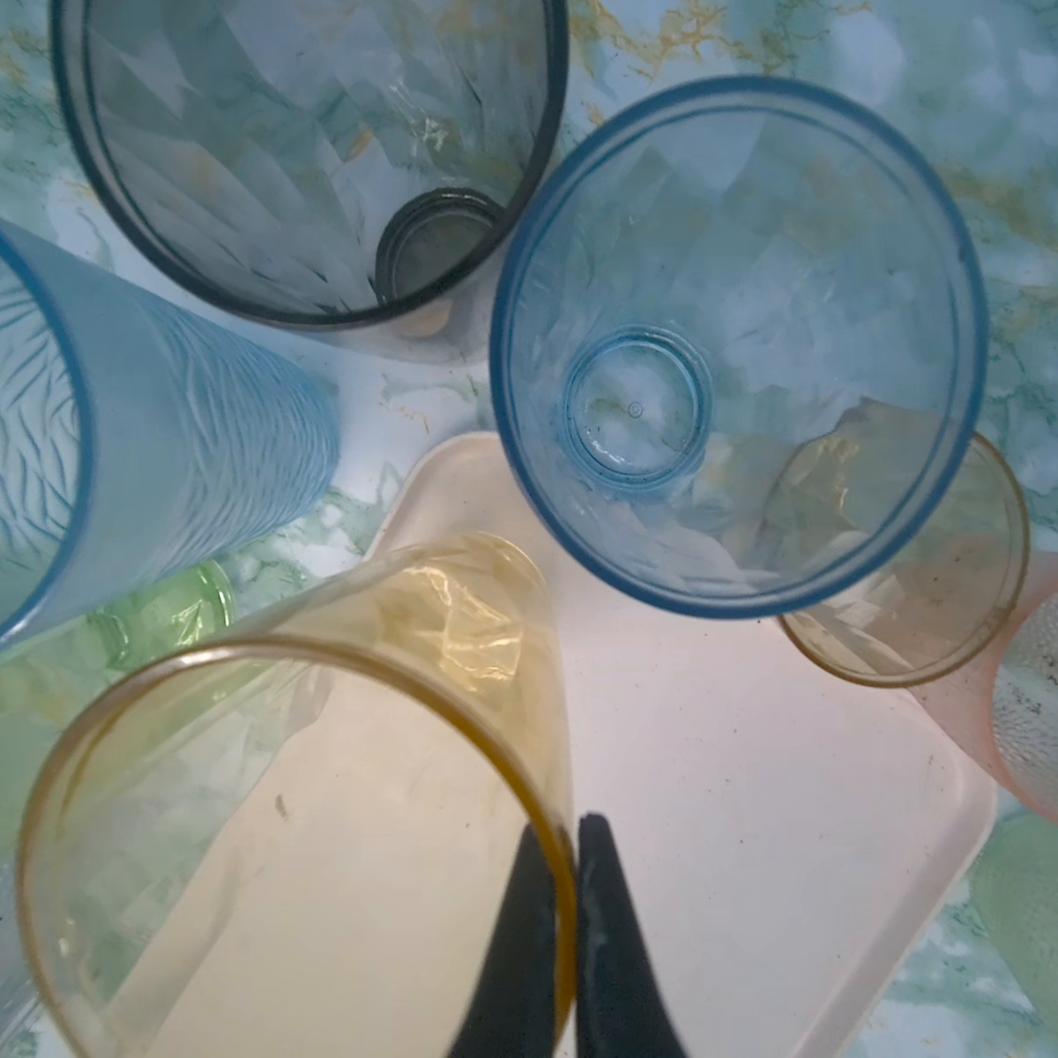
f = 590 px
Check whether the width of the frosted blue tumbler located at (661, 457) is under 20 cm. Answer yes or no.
Yes

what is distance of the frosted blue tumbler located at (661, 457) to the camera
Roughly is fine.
Roughly 24 cm

